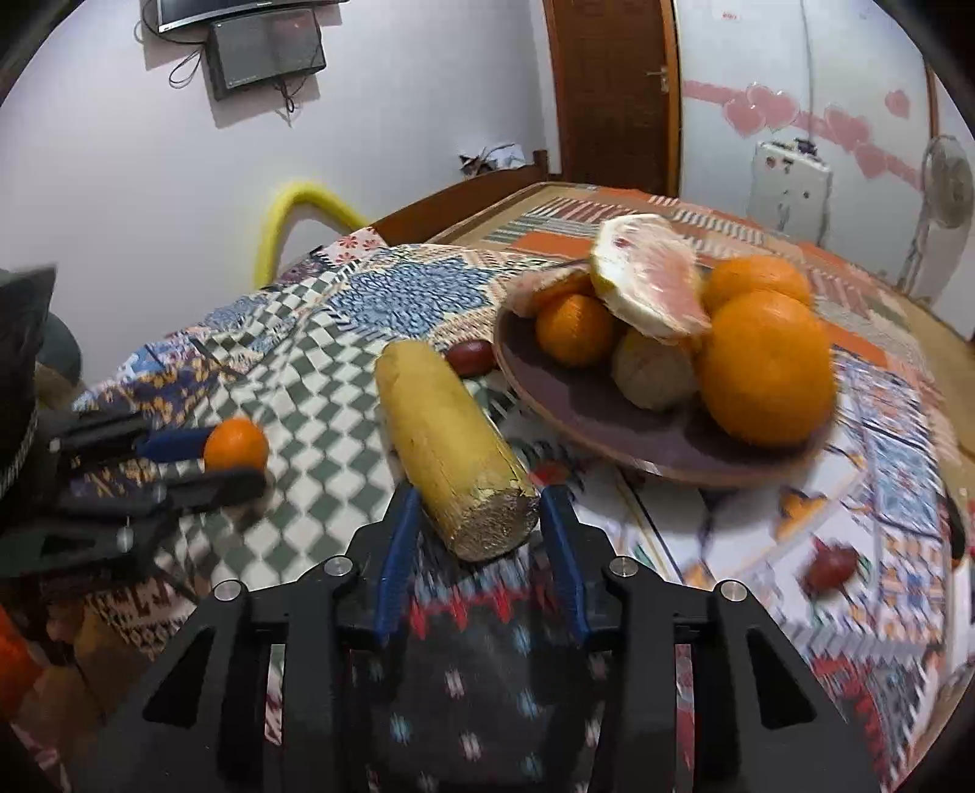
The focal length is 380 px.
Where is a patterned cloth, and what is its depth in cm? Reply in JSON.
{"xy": [296, 356], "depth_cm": 22.0}
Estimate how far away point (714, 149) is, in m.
1.26
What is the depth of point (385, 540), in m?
0.09
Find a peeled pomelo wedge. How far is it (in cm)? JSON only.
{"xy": [641, 265], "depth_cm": 13.7}
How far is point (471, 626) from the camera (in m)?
0.11
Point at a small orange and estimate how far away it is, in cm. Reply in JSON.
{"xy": [573, 329], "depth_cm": 16.0}
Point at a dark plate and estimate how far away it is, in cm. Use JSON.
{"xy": [682, 444], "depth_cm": 13.5}
